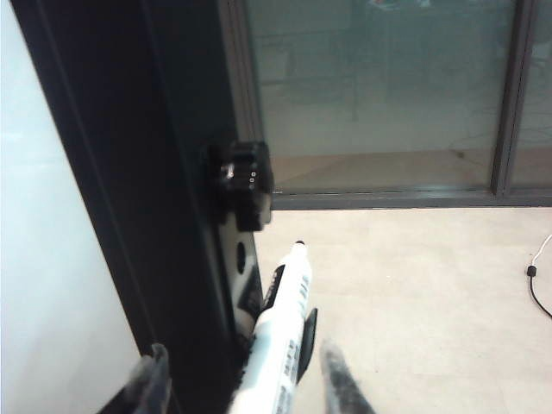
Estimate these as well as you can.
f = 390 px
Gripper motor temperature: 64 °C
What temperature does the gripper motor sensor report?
The gripper motor temperature is 64 °C.
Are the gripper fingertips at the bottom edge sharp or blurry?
Blurry
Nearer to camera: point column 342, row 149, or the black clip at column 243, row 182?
The black clip at column 243, row 182.
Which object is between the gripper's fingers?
A white marker-like pen
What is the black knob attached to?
A dark upright frame
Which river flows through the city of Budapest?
The Danube
